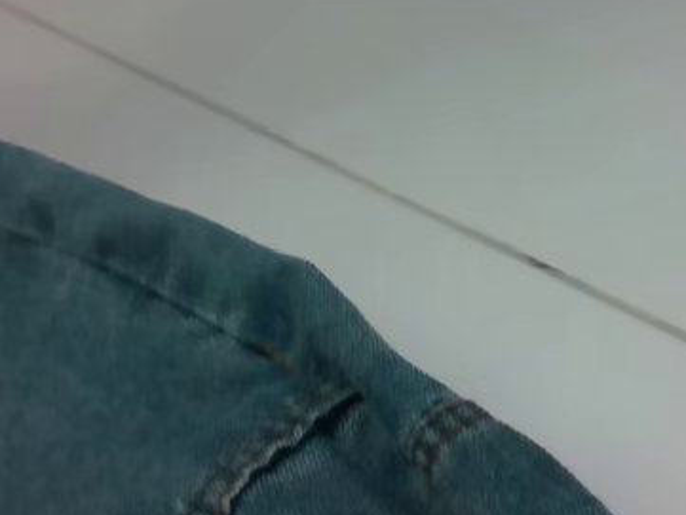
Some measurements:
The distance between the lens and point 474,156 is 49 centimetres.
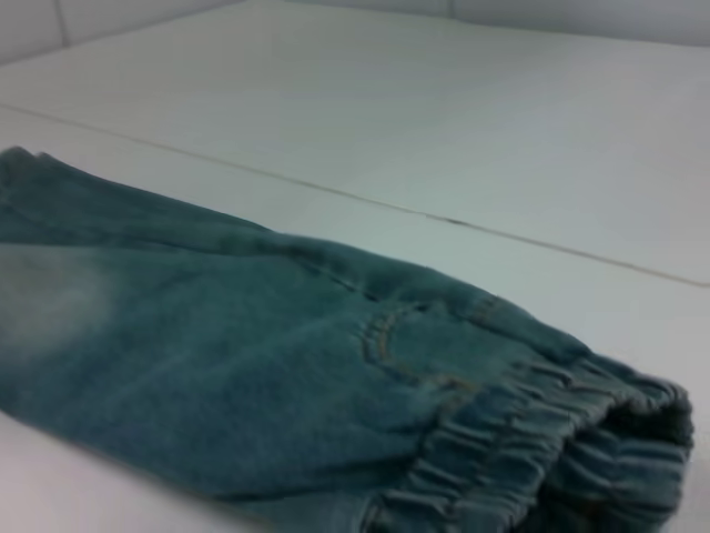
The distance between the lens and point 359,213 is 49 centimetres.
